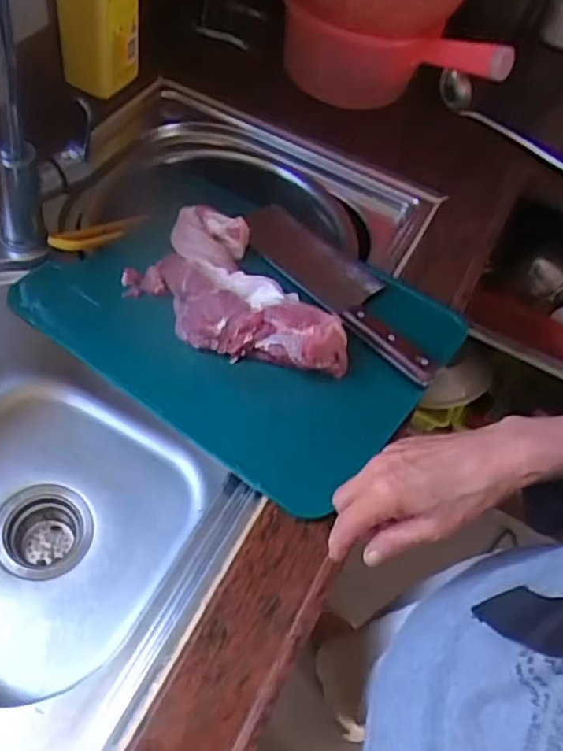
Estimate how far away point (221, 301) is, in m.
0.602
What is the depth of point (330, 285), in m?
0.653
